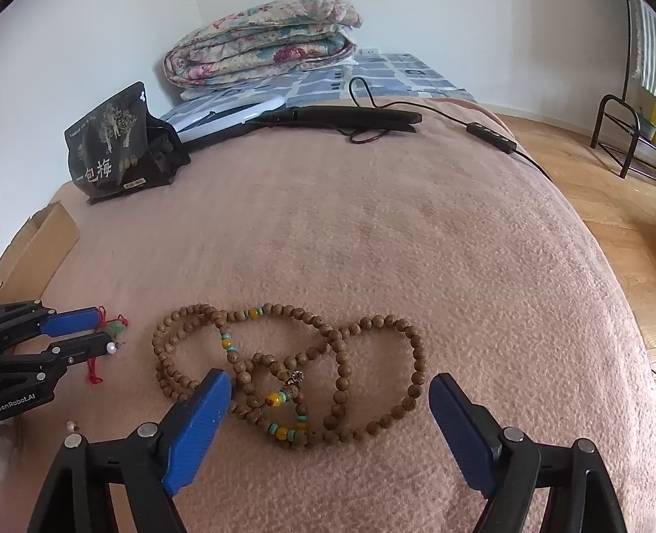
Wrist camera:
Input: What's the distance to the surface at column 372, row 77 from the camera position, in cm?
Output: Around 65.9 cm.
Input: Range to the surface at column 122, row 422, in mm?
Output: Approximately 125 mm.
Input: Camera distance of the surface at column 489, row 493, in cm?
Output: Around 4.9 cm.
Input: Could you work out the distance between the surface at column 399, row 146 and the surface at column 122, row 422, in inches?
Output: About 13.8 in apart.
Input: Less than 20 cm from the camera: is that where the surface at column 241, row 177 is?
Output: no
